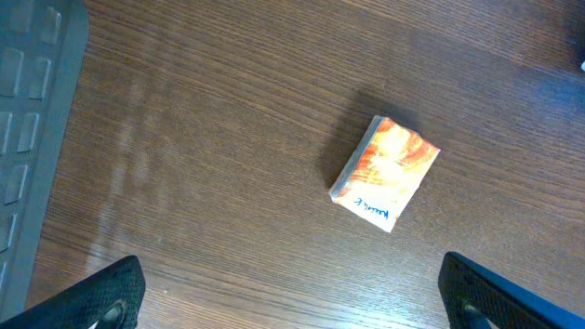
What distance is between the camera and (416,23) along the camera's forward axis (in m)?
0.24

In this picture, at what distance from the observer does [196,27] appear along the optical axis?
242mm

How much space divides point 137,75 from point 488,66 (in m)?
0.29

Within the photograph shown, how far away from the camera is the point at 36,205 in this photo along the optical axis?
23.9 centimetres

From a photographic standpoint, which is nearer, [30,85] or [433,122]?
[30,85]

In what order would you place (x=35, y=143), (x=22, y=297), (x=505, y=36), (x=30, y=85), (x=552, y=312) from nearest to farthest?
1. (x=552, y=312)
2. (x=30, y=85)
3. (x=35, y=143)
4. (x=505, y=36)
5. (x=22, y=297)

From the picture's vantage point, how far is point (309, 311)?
0.872ft

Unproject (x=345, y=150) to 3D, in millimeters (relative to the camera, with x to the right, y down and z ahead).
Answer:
(44, -12, 250)

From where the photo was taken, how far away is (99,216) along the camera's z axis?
0.850 ft

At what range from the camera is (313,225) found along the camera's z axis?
25.7 centimetres

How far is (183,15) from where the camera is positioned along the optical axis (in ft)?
0.79

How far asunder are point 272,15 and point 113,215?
214 mm

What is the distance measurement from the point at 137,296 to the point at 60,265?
0.781ft

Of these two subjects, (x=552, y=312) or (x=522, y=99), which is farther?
(x=522, y=99)

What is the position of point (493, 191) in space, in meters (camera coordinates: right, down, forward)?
(0.170, 0.023, 0.253)

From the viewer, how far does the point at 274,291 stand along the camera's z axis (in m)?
0.26

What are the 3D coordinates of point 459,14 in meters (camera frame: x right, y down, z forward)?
(0.134, -0.120, 0.238)

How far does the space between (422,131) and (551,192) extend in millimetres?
123

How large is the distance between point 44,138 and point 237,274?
0.18 metres

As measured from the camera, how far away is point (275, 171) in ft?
0.83

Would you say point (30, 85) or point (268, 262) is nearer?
point (30, 85)

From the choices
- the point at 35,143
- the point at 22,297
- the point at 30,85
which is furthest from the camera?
the point at 22,297

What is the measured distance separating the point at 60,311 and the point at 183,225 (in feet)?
0.67
